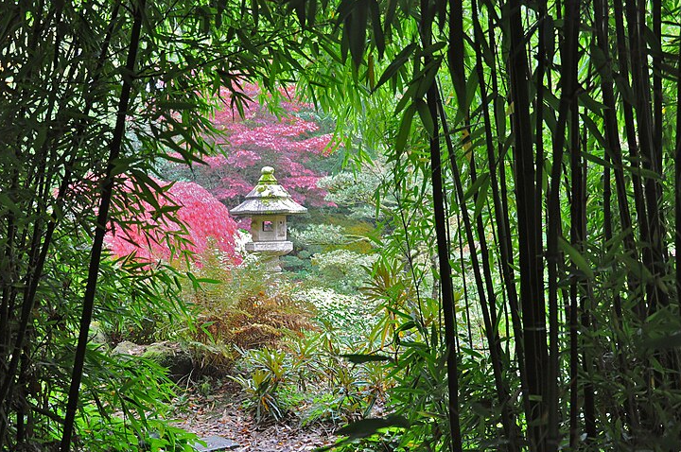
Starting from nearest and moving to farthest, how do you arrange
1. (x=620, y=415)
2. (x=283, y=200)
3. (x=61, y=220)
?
(x=620, y=415), (x=61, y=220), (x=283, y=200)

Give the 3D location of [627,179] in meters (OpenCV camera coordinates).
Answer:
(0.52, -0.09, 1.23)

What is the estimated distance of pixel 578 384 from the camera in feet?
3.10

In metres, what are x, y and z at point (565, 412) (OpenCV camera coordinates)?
(0.35, 0.29, 1.05)

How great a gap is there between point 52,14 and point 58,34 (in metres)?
0.04

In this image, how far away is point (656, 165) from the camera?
0.87m

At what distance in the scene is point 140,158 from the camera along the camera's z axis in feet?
3.71

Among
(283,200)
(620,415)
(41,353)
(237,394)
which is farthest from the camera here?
(283,200)

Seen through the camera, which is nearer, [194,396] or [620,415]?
[620,415]

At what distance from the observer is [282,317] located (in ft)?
18.3

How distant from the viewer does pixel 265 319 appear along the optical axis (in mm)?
5529

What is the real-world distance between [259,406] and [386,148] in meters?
2.44

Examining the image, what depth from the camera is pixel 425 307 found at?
2.29 metres

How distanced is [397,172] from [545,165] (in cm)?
75

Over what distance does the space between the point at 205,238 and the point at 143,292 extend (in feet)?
13.0

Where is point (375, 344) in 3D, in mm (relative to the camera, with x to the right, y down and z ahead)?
(248, 852, 4883)

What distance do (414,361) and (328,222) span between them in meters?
7.29

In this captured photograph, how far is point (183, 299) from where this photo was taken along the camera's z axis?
553 centimetres

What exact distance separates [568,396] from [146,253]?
4.32 meters

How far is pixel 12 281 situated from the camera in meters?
1.30

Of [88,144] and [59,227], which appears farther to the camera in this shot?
[59,227]

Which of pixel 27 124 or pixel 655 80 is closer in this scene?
pixel 655 80

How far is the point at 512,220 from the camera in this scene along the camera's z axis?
1760 mm
